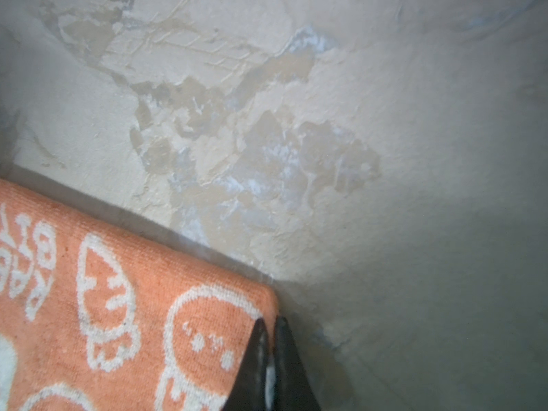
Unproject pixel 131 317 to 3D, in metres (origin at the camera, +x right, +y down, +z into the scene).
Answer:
(-0.067, 0.050, 0.109)

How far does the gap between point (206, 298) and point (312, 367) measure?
5.1 cm

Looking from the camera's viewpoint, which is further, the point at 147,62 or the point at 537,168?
the point at 147,62

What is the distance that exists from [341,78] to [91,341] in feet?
0.545

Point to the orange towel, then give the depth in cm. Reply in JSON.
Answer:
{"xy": [70, 302], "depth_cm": 11.8}

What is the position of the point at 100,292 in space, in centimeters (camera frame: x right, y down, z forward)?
(-8.5, 4.0, 11.3)

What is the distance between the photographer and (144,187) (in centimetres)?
12.1

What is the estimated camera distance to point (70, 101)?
13.8 cm

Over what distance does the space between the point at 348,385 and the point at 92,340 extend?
0.120 meters

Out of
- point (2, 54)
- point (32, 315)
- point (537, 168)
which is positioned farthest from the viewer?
point (2, 54)

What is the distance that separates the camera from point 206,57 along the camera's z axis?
4.63 inches

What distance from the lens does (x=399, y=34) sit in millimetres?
97

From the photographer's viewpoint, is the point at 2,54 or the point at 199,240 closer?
the point at 199,240

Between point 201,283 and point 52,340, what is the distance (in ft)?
0.297

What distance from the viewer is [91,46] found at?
137 millimetres

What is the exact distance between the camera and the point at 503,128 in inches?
3.38

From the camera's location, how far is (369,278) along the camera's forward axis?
0.093 m

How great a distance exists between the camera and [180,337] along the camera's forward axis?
10.3cm
